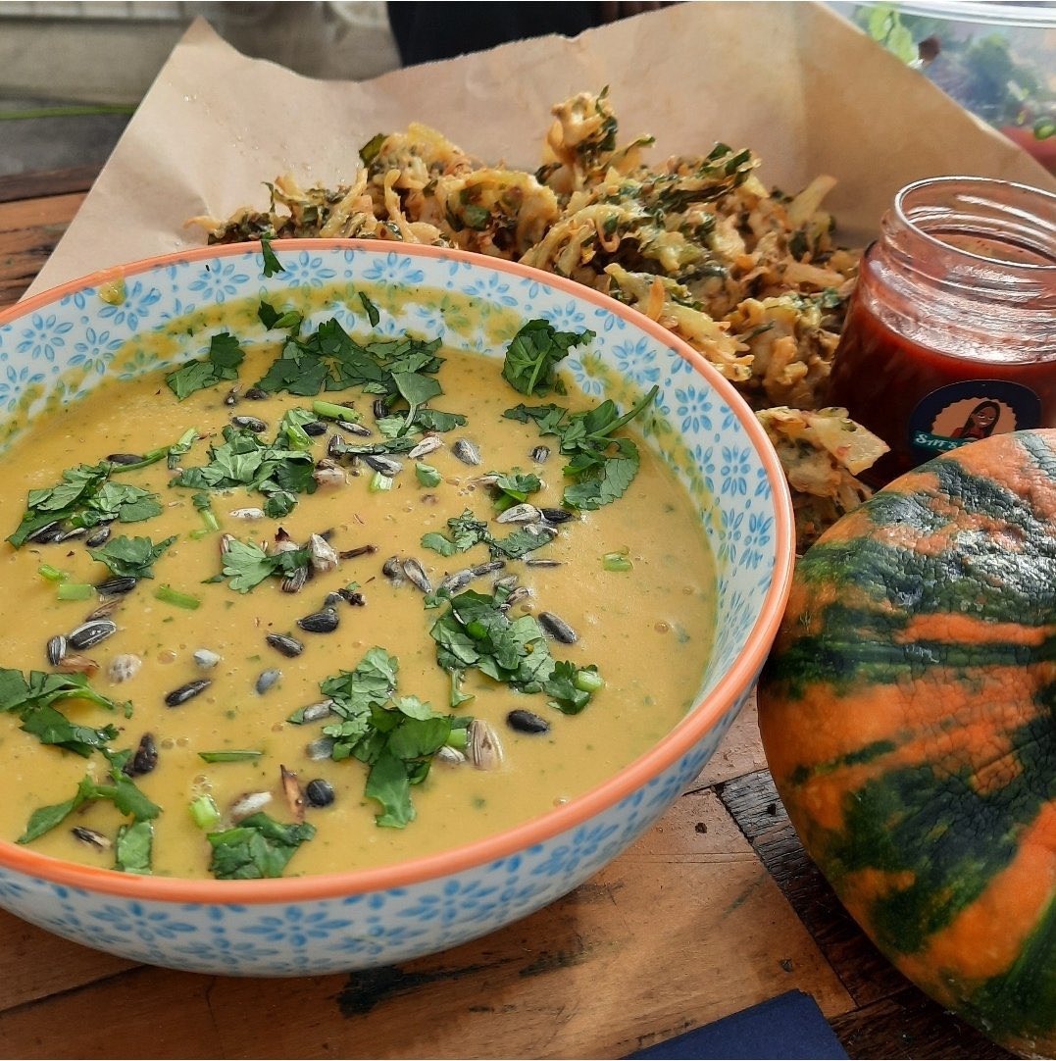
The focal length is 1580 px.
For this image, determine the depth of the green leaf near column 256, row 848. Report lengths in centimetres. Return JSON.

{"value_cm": 33.3}

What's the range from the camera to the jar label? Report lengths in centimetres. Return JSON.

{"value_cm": 45.9}

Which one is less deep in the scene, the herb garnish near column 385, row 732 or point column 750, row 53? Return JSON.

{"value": "herb garnish near column 385, row 732"}

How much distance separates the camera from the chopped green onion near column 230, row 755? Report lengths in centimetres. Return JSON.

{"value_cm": 35.4}

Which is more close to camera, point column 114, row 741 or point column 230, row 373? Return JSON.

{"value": "point column 114, row 741"}

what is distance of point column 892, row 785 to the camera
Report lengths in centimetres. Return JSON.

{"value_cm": 34.5}

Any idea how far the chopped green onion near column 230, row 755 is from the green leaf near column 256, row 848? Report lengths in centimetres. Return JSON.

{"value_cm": 2.9}

